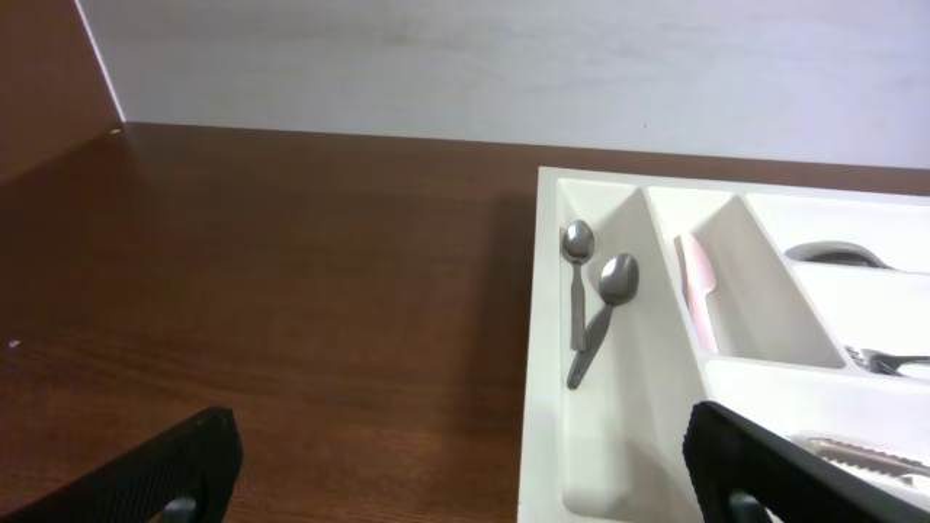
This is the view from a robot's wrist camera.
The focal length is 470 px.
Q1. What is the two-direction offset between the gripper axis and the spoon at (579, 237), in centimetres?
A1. Right 9.7 cm; down 8.7 cm

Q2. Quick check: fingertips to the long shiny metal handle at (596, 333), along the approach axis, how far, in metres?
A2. 0.210 m

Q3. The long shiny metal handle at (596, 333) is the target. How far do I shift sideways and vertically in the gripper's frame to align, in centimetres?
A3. Right 9.3 cm; down 12.2 cm

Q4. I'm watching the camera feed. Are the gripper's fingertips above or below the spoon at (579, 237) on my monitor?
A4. Below

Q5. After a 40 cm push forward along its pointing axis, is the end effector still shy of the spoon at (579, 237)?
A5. No

